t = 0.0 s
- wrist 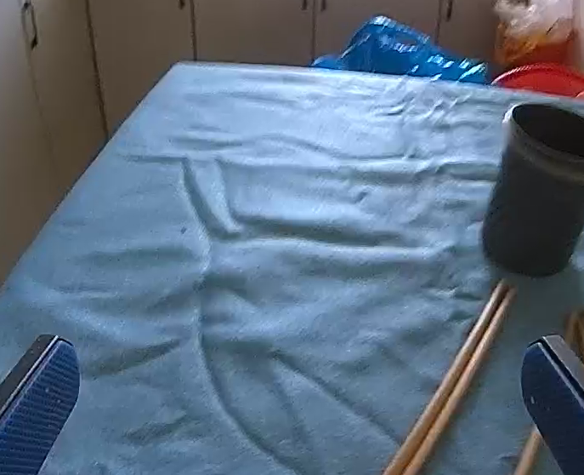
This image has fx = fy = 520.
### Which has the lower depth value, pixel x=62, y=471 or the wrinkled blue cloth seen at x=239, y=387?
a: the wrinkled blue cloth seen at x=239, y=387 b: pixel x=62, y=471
b

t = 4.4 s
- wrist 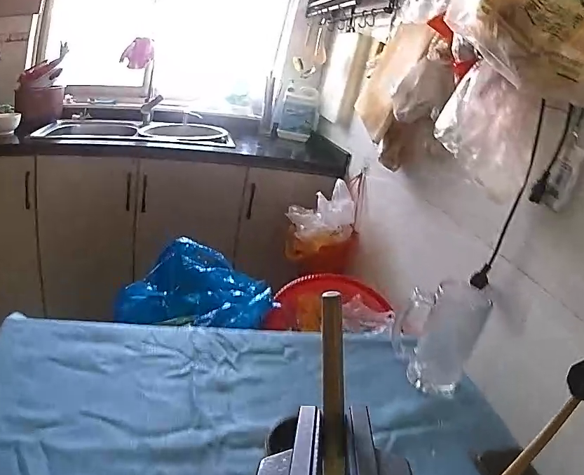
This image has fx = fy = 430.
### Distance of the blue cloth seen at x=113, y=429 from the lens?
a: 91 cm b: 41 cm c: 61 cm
b

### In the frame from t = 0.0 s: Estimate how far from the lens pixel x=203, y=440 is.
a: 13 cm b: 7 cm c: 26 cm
c

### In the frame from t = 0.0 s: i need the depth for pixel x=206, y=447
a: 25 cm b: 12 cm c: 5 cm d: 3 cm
a

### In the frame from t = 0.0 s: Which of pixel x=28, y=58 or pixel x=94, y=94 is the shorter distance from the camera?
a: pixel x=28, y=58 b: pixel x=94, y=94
a

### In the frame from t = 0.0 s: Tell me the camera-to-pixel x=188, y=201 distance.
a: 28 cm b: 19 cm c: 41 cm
c

